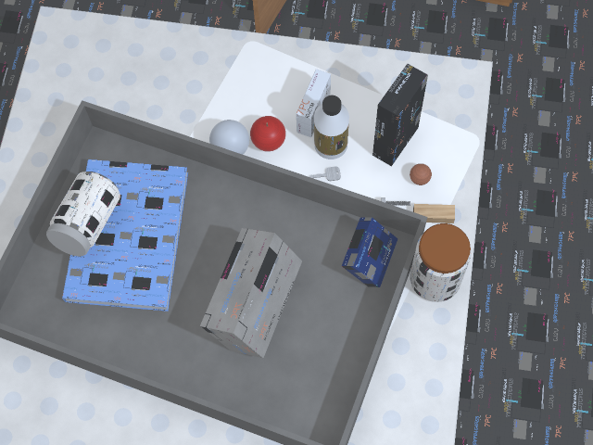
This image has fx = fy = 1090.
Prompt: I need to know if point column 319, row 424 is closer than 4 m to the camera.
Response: yep

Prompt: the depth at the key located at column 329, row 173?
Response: approx. 1.82 m

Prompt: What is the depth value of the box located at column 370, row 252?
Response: approx. 1.71 m

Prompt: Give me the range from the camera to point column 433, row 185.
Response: approx. 1.81 m

